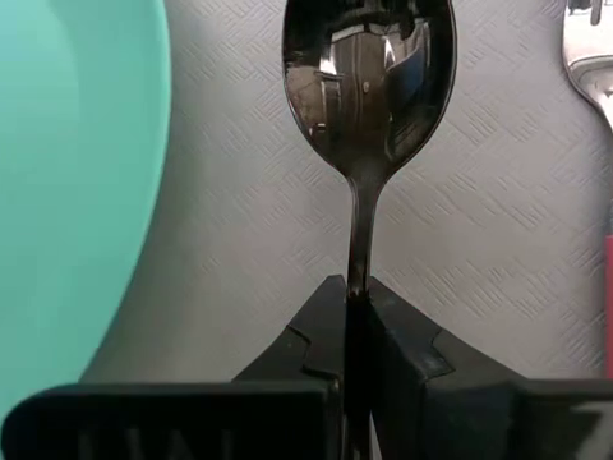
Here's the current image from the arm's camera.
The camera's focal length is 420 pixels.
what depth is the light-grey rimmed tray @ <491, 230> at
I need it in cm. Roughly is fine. 11 cm
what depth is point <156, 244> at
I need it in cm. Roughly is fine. 13 cm
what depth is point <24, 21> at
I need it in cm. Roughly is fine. 15 cm
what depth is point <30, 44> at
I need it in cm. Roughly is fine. 14 cm
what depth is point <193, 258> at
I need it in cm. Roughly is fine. 12 cm
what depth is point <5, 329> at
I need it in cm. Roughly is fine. 13 cm
